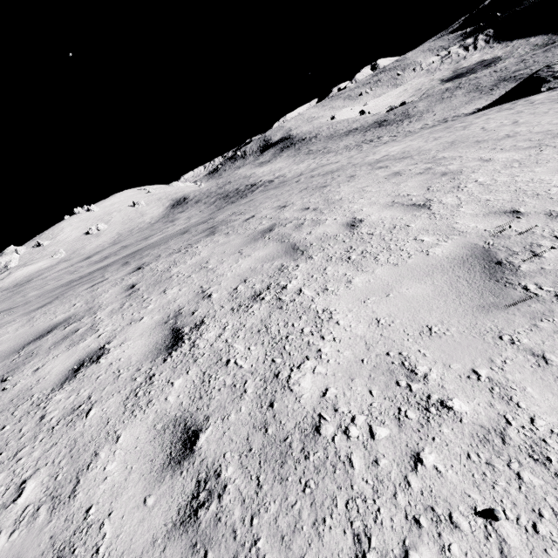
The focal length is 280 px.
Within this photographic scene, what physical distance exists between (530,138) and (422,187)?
4530 millimetres

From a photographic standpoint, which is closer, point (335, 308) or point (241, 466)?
point (241, 466)

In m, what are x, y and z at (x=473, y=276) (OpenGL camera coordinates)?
(1.70, 0.02, -2.44)

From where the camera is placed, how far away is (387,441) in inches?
55.2

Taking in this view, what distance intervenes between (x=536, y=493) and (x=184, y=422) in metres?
1.84

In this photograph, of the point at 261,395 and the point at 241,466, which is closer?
the point at 241,466

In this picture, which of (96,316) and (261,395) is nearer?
(261,395)

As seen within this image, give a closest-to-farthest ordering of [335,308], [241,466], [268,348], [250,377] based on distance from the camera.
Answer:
[241,466]
[250,377]
[268,348]
[335,308]

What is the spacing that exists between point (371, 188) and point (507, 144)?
4178mm

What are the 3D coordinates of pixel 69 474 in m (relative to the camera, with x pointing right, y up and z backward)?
(-1.36, -1.27, -1.80)

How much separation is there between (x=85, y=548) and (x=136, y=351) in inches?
69.8

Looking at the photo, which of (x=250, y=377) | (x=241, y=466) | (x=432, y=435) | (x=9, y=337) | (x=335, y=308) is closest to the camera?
(x=432, y=435)

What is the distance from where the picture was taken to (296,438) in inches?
61.2

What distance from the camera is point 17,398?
9.37ft

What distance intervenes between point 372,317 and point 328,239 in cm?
224

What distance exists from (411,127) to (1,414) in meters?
56.6

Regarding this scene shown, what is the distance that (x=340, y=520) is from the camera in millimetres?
1177

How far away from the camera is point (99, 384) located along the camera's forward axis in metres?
2.62

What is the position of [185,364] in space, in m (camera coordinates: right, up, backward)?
(-0.84, -0.77, -2.49)

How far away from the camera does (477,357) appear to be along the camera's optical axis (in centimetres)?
169

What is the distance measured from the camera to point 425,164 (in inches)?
313

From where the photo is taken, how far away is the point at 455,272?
257cm

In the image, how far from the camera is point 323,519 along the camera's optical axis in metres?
1.20
